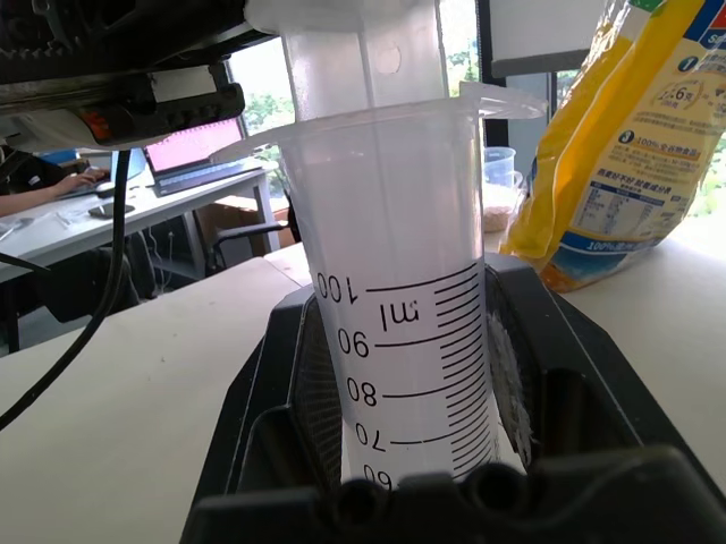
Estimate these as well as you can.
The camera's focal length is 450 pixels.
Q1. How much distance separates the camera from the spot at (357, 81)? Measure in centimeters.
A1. Approx. 7.1 cm.

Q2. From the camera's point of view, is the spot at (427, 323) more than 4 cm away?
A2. Yes.

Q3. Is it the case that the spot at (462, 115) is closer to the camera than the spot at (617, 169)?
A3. Yes.

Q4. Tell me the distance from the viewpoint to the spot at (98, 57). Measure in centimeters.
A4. Approx. 9.0 cm.

